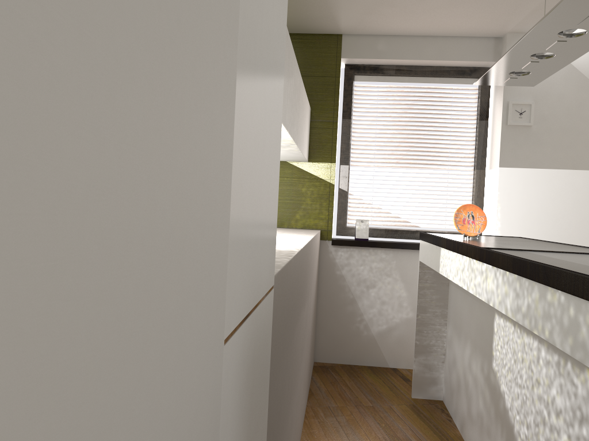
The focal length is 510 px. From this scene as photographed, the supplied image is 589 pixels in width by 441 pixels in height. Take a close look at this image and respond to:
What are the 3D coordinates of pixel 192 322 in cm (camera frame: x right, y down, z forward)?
(-10, 10, 52)

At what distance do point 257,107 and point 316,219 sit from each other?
3.31 m

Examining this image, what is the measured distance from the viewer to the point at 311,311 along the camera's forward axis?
326 cm

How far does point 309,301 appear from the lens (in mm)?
2980

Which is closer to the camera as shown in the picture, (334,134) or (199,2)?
(199,2)

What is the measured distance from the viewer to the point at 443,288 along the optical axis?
343 cm

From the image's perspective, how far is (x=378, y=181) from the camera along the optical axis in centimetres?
430

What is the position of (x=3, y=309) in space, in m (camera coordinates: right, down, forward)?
(-0.13, 0.04, 0.22)

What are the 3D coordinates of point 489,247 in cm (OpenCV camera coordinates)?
(80, 11, 211)

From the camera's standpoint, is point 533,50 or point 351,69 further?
point 351,69

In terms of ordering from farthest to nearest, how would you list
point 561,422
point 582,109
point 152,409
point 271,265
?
point 582,109, point 561,422, point 271,265, point 152,409

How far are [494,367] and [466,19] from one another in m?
2.50

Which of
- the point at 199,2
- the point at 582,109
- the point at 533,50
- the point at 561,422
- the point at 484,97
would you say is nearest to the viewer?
the point at 199,2

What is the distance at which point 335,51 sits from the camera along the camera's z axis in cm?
411

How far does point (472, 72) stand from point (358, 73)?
0.93m

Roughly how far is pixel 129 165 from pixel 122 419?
0.18 meters

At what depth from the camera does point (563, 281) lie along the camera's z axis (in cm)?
123

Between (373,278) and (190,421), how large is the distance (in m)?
3.68

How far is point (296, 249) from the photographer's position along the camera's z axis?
2.06 meters

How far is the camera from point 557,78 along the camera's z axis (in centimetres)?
386

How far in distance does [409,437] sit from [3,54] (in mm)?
3031

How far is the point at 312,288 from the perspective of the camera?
10.7 ft
